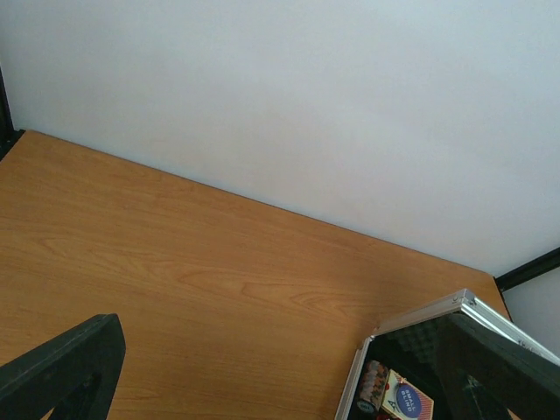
Between point (455, 192) and point (512, 53), the object deeper in the scene is point (455, 192).
The range from the camera to point (31, 141) is 57.8 cm.
Depth-wise, of point (57, 318) and point (292, 86), the nearer is point (57, 318).
